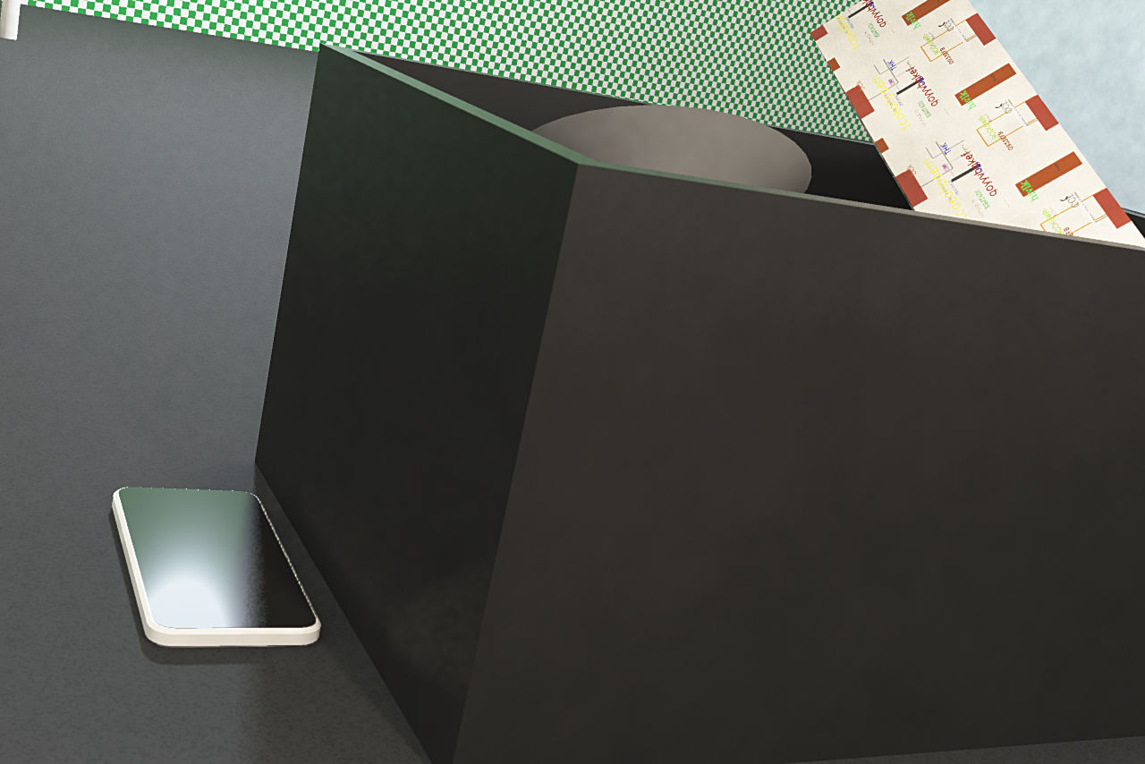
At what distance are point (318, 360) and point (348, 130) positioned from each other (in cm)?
10.6

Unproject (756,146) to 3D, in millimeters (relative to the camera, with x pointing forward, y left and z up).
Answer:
(618, -82, 105)

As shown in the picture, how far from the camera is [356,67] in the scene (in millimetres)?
622

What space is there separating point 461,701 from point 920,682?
0.657 ft

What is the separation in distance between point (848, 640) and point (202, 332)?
55.4 cm

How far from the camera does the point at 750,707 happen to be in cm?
52.8

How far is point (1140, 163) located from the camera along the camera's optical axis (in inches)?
160.22

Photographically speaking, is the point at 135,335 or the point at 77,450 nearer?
the point at 77,450

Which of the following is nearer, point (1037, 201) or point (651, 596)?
point (651, 596)

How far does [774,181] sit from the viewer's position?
2.107ft

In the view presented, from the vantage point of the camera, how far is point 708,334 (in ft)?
1.517

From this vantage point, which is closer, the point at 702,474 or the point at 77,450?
the point at 702,474

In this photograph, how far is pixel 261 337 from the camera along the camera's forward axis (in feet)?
3.139

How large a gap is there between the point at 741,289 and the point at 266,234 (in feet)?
2.916

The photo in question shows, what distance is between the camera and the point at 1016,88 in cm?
61.9

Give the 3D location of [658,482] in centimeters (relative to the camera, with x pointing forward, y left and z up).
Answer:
(47.4, -3.0, -3.4)

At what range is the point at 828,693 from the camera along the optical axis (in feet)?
1.782

